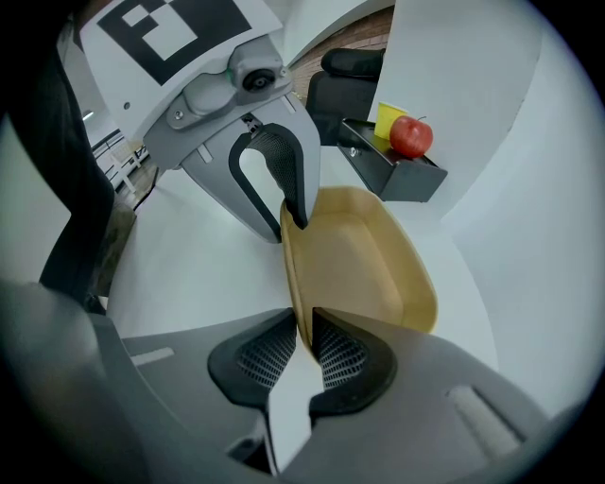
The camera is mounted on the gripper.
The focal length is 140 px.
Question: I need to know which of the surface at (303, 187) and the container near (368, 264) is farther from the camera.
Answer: the container near (368, 264)

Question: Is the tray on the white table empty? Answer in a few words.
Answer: Yes, it's empty.

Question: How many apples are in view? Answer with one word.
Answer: One

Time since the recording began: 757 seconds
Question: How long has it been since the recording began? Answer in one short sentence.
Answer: It has been 757 seconds since the recording began.

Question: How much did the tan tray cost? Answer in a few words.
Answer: Can't tell from the photo.

